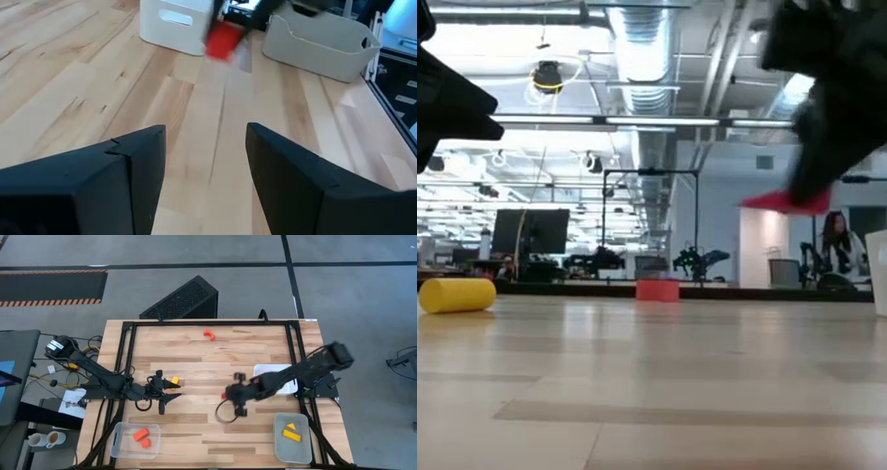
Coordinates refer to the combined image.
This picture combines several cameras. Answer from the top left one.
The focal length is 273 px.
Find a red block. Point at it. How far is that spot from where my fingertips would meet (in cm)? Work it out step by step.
Where the fingertips would meet: at (206, 136), depth ≈ 11.0 cm
Red block: at (223, 41), depth ≈ 31.5 cm
Ahead = object depth - fingertip depth = 31.5 - 11.0 = 20.5 cm
Right of the fingertips ≈ 3.9 cm
Down from the fingertips ≈ -7.3 cm
Straight-line distance = √(ahead² + right² + down²) = √(20.5² + 3.9² + (-7.3)²) = 22.1 cm
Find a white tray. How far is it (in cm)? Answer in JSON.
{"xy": [177, 10], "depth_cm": 43.5}
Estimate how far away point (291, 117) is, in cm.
39.1
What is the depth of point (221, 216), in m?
0.254
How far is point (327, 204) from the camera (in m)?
0.055
